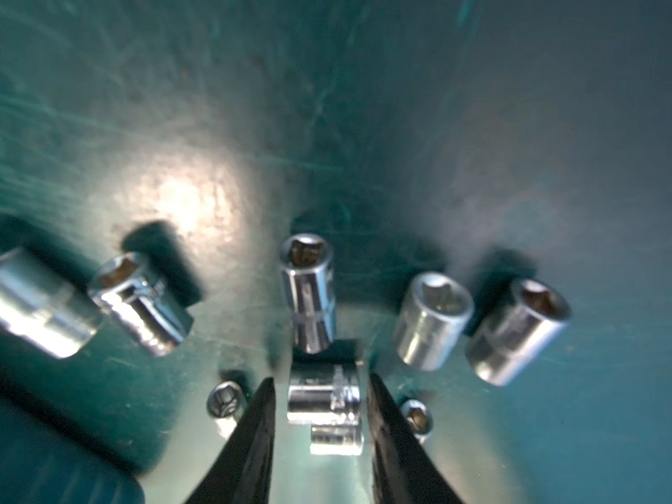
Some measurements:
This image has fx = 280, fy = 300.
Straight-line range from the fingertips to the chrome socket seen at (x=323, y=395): 1.6 cm.
